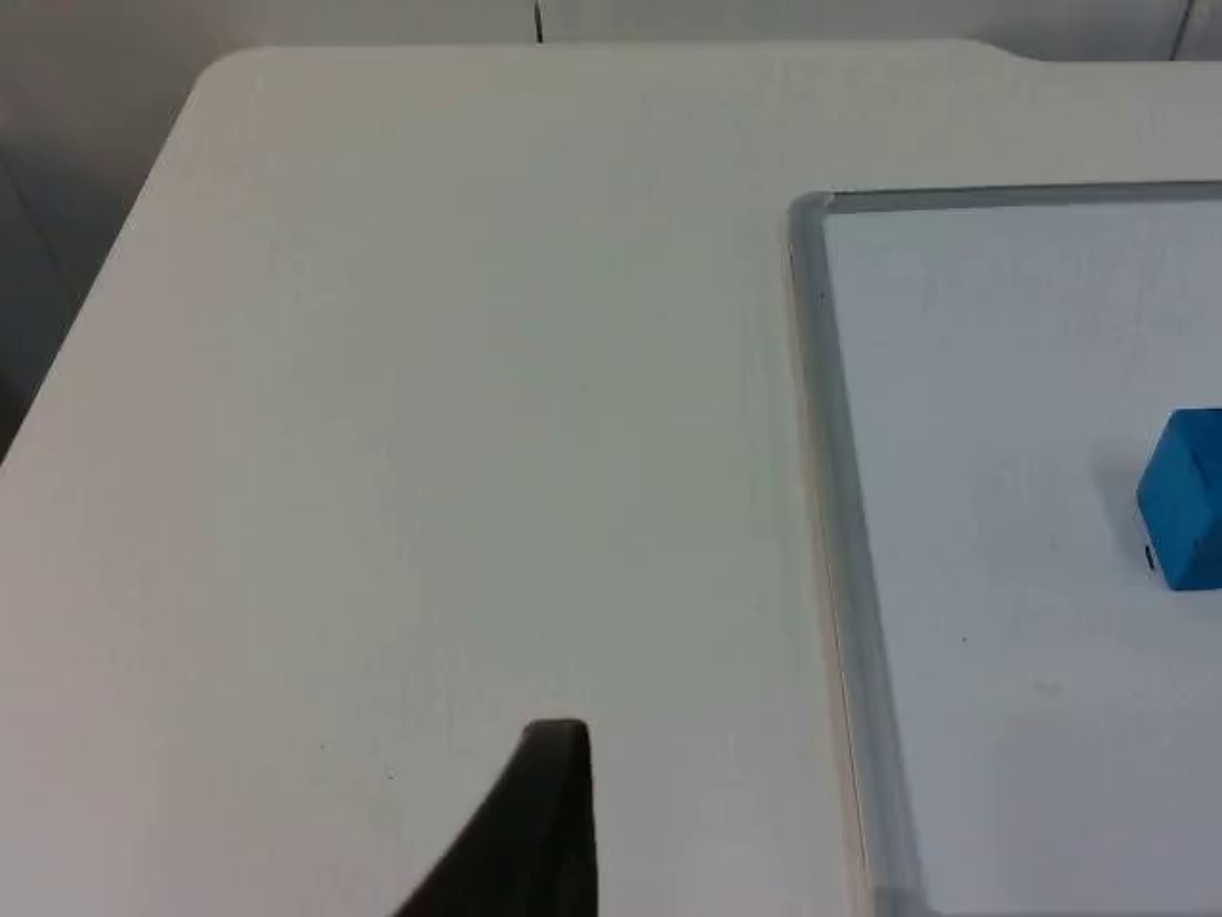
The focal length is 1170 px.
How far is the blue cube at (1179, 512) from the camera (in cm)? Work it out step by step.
Real span ~ 6.9 cm
Endpoints: (1179, 409), (1179, 591)
Span in pixels = 591 - 409 = 182 px
Distance = focal length * real span / span in pixels = 1170 * 6.9 / 182 = 44.4 cm
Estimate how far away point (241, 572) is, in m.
0.471
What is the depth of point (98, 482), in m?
0.504
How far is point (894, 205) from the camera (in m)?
0.613
